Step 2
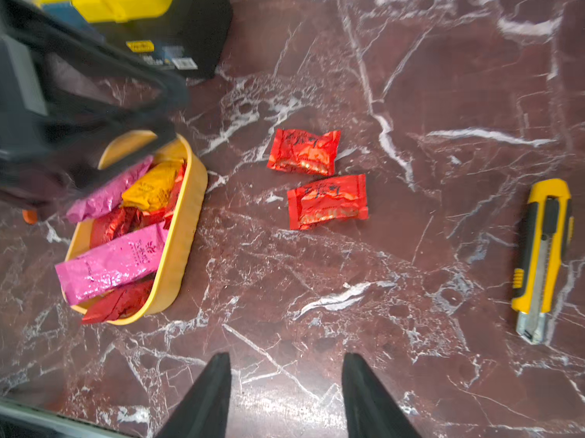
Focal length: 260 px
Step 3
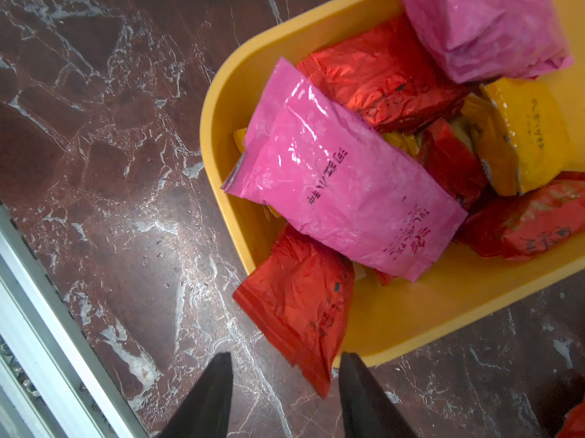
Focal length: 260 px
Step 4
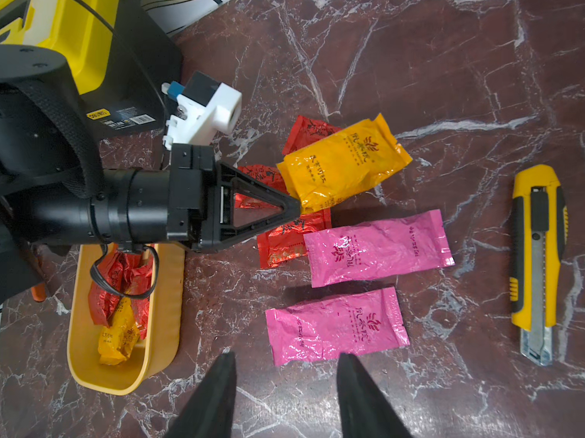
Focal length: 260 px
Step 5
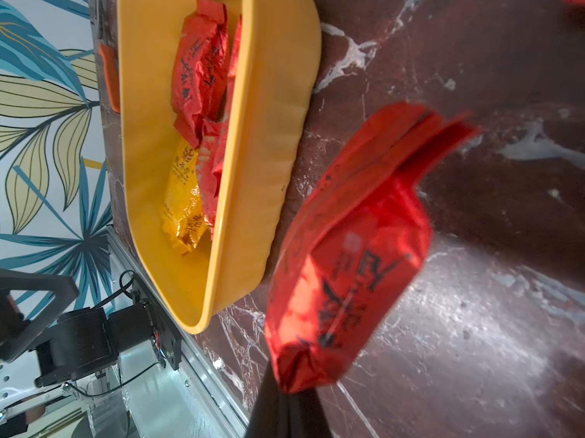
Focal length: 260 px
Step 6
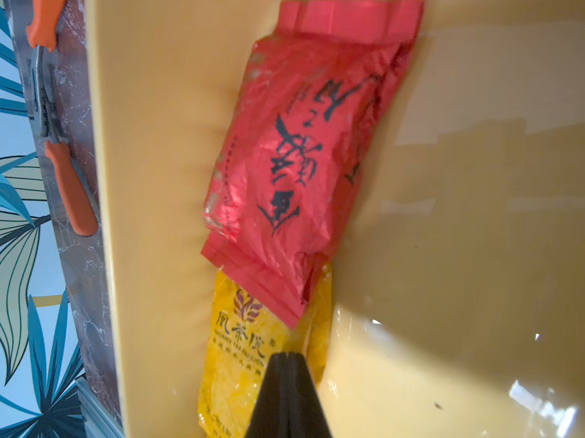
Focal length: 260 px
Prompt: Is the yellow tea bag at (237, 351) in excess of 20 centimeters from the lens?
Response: No

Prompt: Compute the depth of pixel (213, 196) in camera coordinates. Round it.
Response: 10 centimeters

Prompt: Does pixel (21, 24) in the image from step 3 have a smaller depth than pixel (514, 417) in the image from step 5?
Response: No

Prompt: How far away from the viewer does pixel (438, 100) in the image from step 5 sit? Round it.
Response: 12 centimeters

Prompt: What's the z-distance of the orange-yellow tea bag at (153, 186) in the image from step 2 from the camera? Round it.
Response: 36 centimeters

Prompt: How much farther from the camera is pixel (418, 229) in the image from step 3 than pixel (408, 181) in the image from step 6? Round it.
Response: 5 centimeters

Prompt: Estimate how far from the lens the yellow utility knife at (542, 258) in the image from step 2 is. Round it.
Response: 27 centimeters

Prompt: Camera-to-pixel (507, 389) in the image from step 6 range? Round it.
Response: 9 centimeters

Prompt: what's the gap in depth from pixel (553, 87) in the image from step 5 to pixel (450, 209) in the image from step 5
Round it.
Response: 3 centimeters

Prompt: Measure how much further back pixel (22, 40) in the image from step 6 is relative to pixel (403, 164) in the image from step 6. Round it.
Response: 20 centimeters

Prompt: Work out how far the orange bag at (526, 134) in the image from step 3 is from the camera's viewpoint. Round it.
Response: 14 centimeters

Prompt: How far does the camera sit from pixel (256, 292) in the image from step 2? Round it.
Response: 35 centimeters

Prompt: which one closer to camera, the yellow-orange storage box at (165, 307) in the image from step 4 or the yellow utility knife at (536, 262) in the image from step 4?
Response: The yellow utility knife

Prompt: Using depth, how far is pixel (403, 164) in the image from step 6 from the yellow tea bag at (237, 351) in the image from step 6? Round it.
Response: 9 centimeters

